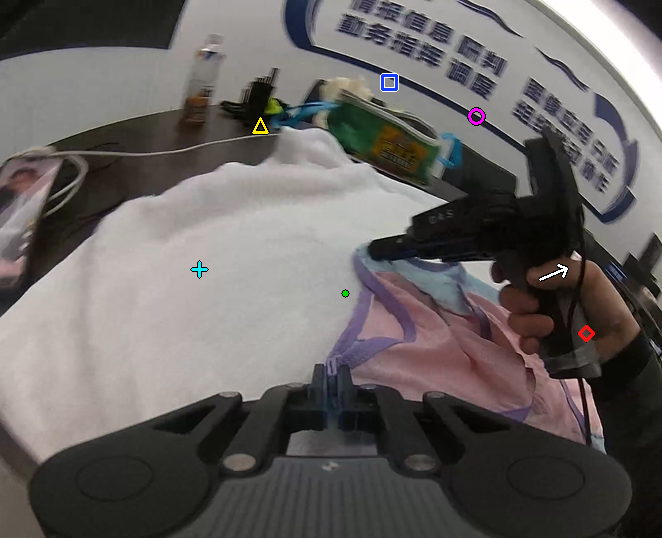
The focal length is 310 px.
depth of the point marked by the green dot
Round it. 25 centimeters
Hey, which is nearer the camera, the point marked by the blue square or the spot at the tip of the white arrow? the spot at the tip of the white arrow
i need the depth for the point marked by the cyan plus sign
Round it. 21 centimeters
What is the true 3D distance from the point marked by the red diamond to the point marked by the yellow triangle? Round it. 77 centimeters
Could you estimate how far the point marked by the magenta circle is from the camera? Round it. 209 centimeters
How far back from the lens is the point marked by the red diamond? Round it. 17 centimeters
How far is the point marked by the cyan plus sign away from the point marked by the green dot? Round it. 12 centimeters
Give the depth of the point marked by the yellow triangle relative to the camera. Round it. 67 centimeters
